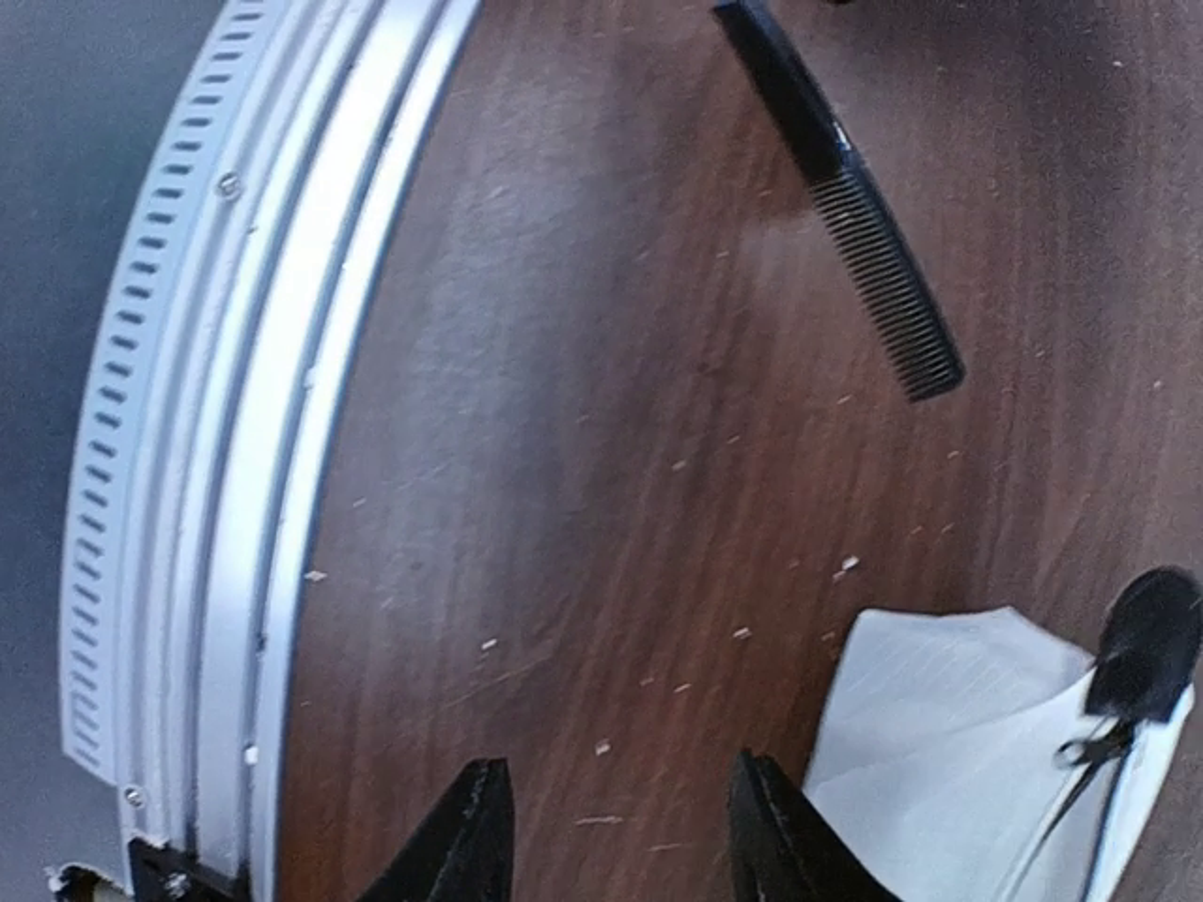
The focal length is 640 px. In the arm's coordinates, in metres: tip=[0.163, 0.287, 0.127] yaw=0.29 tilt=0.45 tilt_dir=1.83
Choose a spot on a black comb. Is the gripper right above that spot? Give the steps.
Black comb: at (888, 277)
Spot straight below the gripper: (616, 621)
Offset right in the picture ≈ 0.099 m
Offset up in the picture ≈ 0.116 m
Picture right, in the arm's axes = (cos(yaw), sin(yaw)) = (cos(0.29), sin(0.29)) = (0.958, 0.286)
Picture up, in the arm's axes = (-sin(yaw), cos(yaw)) = (-0.286, 0.958)
Move = offset right * picture right + offset up * picture up = 0.099 * (0.958, 0.286) + 0.116 * (-0.286, 0.958) = (0.062, 0.139) m
New position = tip + move = (0.163, 0.287) + (0.062, 0.139) = (0.225, 0.426) m
Length of the move = sqrt(0.062^2 + 0.139^2) = 0.152 m
Lined up (within 0.02 m)? 0.152 >= 0.02, so no
